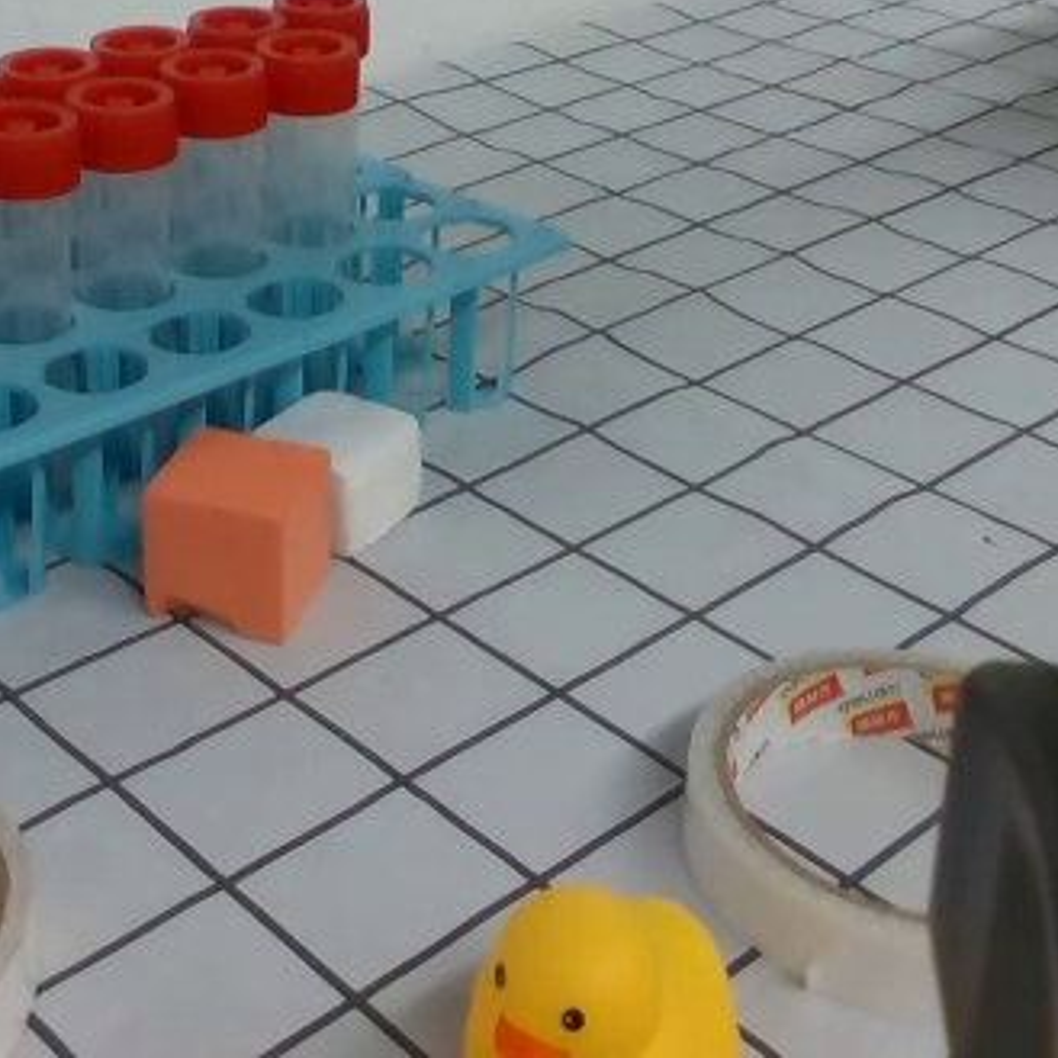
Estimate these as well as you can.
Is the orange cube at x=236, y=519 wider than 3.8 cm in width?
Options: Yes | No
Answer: Yes
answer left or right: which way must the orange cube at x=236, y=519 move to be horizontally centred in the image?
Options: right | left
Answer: right
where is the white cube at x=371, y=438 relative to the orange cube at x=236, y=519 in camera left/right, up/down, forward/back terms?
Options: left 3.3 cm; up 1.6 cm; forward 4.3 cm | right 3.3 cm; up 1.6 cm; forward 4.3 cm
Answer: right 3.3 cm; up 1.6 cm; forward 4.3 cm
